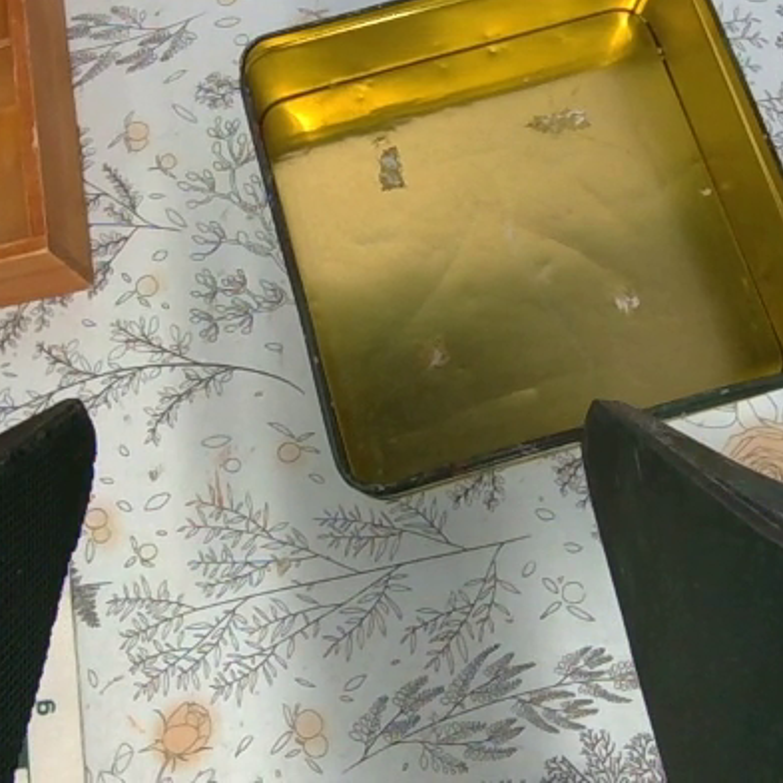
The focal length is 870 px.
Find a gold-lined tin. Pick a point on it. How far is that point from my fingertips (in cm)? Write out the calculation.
Where the fingertips would meet: at (340, 421), depth ≈ 14.9 cm
Gold-lined tin: at (550, 254), depth ≈ 33.7 cm
Ahead = object depth - fingertip depth = 33.7 - 14.9 = 18.8 cm
Right of the fingertips ≈ 8.1 cm
Down from the fingertips ≈ -4.2 cm
Distance = √(ahead² + right² + down²) = √(18.8² + 8.1² + (-4.2)²) = 20.9 cm
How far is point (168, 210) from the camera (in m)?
0.357
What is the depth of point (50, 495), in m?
0.128
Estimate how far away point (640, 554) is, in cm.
12.3
